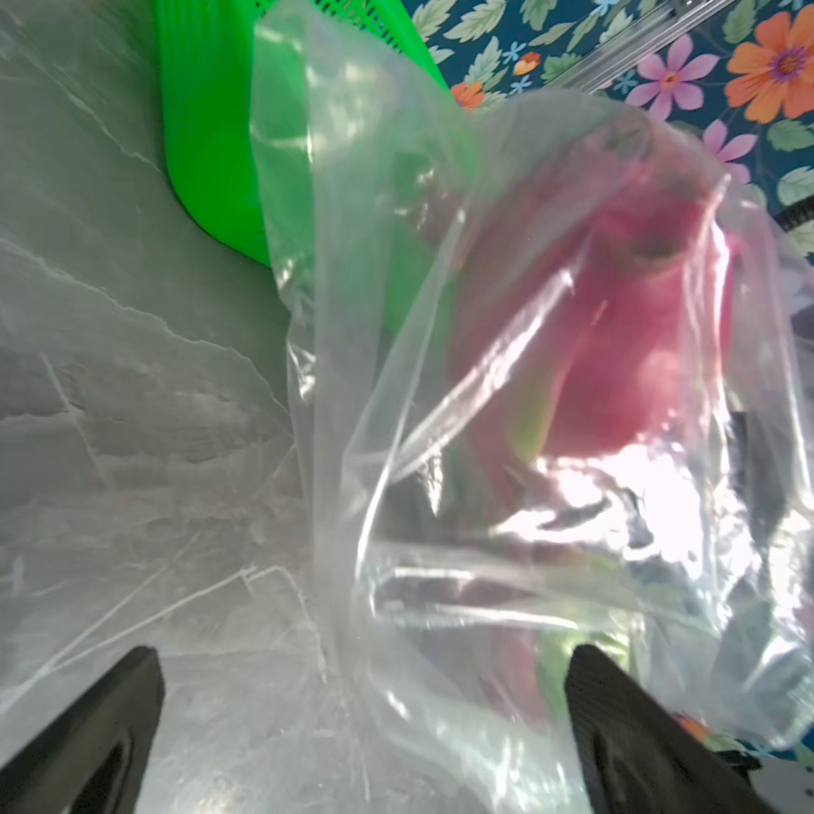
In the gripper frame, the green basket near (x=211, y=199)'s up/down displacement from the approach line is 2.9 inches up.
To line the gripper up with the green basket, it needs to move 3.2 inches left.
